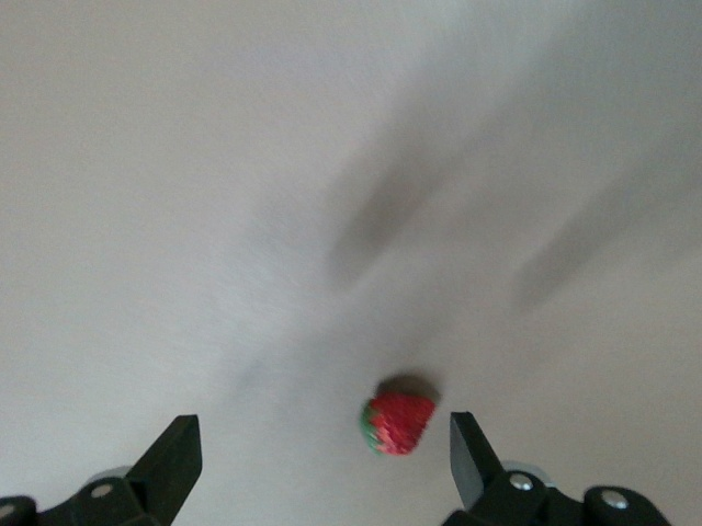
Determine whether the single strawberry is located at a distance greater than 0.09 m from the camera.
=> Yep
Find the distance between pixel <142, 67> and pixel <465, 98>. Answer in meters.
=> 0.150 m
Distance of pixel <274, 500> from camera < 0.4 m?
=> Yep
